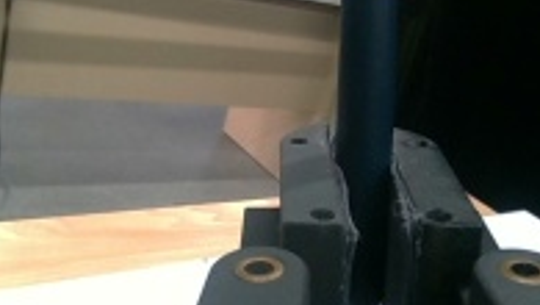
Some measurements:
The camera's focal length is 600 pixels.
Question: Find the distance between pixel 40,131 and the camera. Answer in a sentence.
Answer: The camera is separated from pixel 40,131 by 210.0 cm.

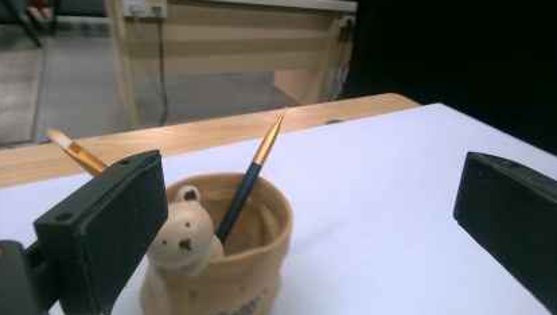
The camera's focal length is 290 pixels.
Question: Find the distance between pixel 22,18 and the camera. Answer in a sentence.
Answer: The camera is separated from pixel 22,18 by 241.9 cm.

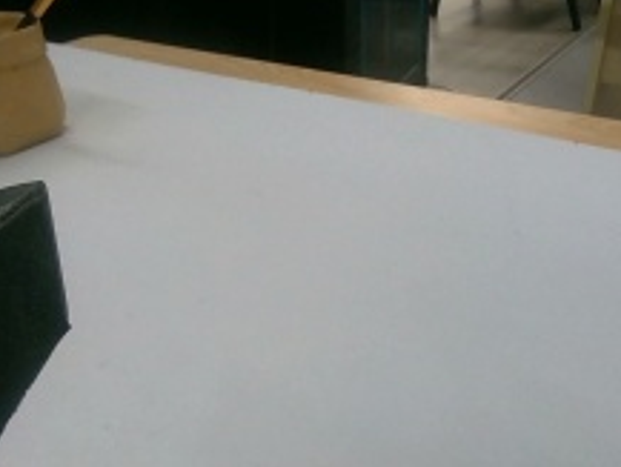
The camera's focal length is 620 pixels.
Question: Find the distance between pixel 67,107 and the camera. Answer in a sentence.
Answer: The camera is separated from pixel 67,107 by 48.7 cm.

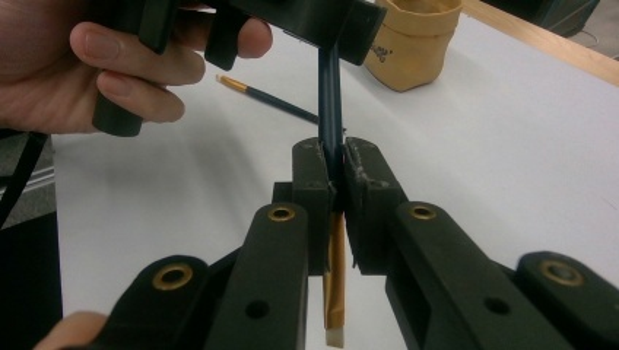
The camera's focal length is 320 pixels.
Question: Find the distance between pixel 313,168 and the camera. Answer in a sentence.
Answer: The camera is separated from pixel 313,168 by 8.8 cm.

